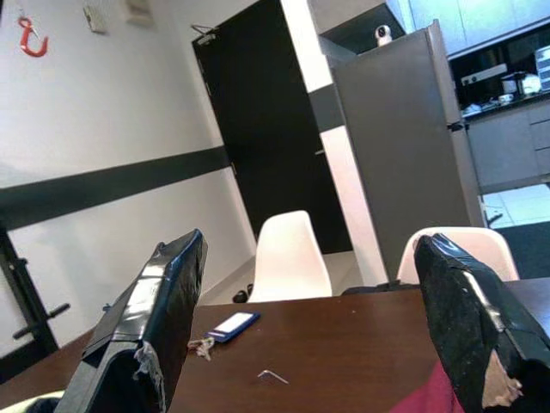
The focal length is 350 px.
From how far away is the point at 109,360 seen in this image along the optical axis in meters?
0.063

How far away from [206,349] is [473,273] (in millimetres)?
645

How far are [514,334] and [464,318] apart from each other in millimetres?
13

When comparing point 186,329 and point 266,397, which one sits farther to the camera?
point 266,397

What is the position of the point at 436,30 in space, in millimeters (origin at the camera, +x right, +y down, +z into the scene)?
(676, -709, 1446)

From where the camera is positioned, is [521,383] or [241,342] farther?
[241,342]

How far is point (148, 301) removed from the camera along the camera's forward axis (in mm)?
73

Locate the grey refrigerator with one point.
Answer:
(404, 154)

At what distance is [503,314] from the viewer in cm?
6.8

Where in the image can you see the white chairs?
(292, 253)

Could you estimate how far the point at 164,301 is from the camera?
0.073 meters

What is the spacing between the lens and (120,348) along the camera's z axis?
6.4 cm

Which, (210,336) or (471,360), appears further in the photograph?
(210,336)

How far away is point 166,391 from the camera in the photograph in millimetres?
74

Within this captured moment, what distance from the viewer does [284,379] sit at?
18.82 inches

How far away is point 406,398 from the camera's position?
34.4 cm

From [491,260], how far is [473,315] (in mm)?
720

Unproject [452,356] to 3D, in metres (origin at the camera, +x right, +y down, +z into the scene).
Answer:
(0.042, 0.037, 0.083)

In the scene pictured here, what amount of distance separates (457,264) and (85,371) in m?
0.082
